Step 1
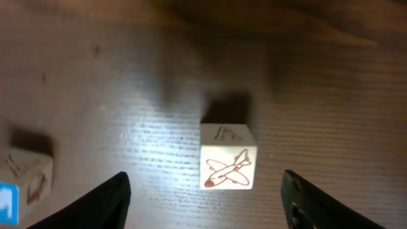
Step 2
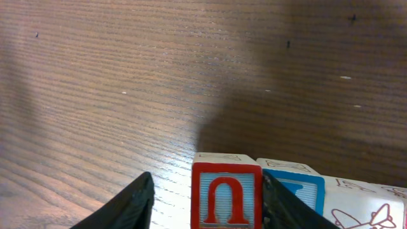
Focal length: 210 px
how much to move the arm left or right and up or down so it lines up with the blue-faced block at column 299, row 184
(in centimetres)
right: 4.5cm / up: 0.2cm
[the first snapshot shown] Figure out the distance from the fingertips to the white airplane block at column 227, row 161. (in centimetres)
2.3cm
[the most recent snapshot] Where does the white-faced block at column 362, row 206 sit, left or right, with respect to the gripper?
right
